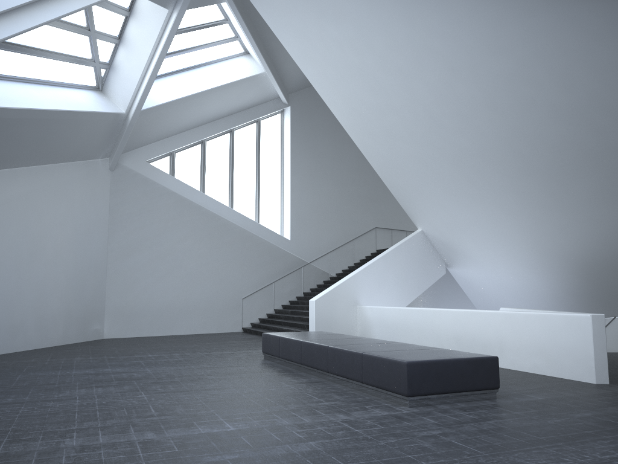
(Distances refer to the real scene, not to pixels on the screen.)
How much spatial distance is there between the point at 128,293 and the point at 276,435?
1396 cm

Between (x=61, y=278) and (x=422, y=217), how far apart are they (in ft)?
37.1

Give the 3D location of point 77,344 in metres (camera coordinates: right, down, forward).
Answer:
(-6.72, 3.25, 15.55)

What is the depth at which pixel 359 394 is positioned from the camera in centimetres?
761

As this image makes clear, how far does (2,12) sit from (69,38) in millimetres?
4370

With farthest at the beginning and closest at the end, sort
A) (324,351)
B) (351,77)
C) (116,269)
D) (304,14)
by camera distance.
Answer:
(116,269) > (351,77) > (304,14) > (324,351)

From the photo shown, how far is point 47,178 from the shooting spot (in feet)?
48.5

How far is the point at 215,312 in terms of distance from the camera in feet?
65.9

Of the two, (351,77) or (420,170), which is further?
(420,170)

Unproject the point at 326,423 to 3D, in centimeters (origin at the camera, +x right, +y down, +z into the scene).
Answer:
(20, 210, 586)

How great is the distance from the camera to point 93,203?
1696cm

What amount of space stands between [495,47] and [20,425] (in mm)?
8673

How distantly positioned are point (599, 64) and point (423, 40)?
3.38 m

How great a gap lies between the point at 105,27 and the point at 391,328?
11092mm

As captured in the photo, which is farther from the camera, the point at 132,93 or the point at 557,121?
the point at 132,93

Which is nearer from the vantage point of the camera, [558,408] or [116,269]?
[558,408]

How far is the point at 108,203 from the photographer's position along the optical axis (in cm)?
1789

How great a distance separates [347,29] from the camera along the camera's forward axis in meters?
11.8

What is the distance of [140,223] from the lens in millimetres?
18551

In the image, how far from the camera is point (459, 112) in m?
11.2

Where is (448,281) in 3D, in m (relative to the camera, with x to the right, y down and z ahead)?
(6.70, 2.37, 25.79)

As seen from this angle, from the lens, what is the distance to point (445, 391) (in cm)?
690

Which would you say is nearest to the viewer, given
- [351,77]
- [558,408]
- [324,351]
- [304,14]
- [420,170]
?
[558,408]
